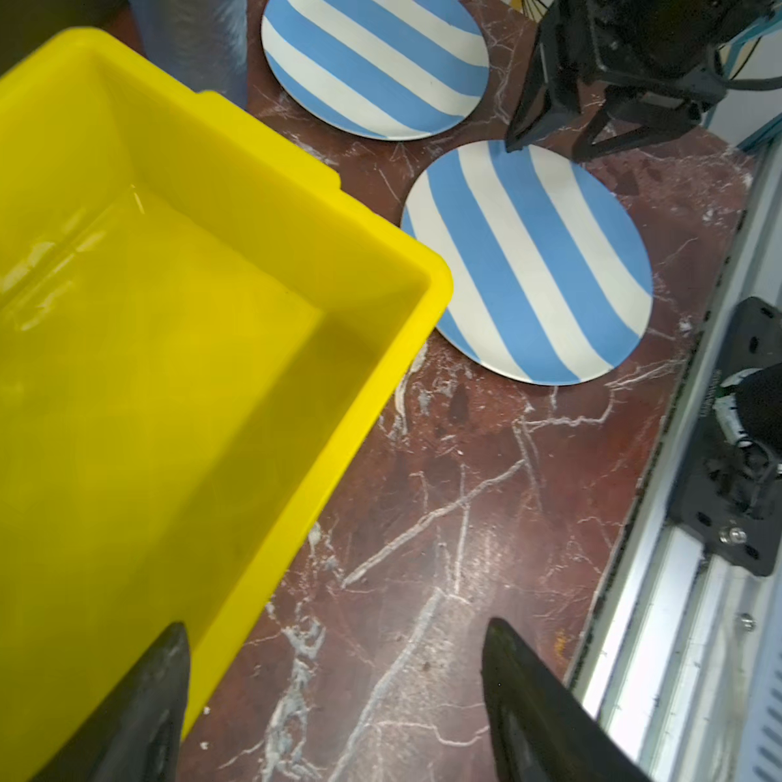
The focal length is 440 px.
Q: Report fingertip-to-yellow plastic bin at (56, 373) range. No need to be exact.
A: 25 cm.
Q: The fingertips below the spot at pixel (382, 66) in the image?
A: Yes.
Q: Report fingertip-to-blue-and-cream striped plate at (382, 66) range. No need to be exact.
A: 44 cm.
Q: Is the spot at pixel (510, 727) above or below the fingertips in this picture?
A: Below.
